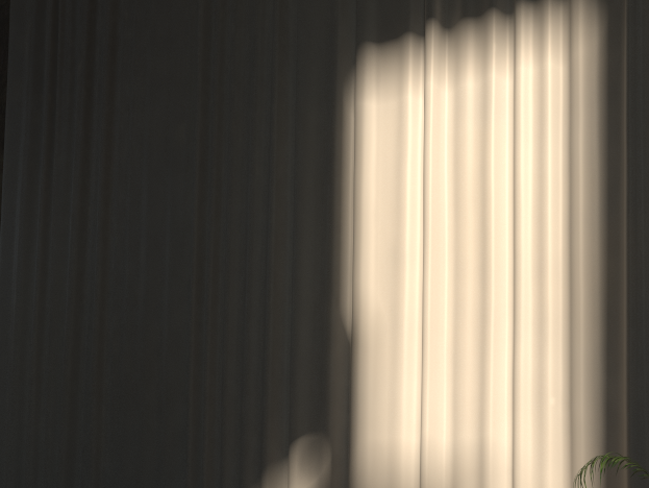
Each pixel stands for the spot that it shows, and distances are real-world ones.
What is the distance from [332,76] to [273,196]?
0.98 m

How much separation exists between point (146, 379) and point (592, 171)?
3.98 m

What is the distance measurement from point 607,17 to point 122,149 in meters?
4.28

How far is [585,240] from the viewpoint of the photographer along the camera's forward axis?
585 centimetres

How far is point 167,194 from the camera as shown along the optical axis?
26.3 feet

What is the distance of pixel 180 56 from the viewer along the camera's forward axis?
27.0 feet

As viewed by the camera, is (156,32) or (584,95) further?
(156,32)

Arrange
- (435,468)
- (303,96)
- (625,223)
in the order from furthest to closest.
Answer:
1. (303,96)
2. (435,468)
3. (625,223)

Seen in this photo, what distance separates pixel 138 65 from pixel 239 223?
6.39 ft

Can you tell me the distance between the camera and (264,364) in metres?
7.03

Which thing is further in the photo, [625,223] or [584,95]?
[584,95]

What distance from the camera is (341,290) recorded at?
6.85 metres

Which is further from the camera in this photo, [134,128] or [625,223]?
[134,128]

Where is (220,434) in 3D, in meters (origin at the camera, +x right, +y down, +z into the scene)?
(-0.84, 1.51, 7.22)

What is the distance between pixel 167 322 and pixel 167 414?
78 cm

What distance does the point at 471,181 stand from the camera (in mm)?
6423

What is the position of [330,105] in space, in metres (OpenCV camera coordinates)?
(0.05, -1.01, 7.19)

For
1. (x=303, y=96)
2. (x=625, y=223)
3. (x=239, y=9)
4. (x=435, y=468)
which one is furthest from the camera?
(x=239, y=9)

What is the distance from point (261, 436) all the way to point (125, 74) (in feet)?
11.9

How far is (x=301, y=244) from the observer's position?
7064mm

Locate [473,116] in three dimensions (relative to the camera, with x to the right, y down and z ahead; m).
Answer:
(1.01, -0.85, 6.53)

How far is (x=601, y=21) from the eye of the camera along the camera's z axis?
619 cm

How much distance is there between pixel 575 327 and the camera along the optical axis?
5.74 meters
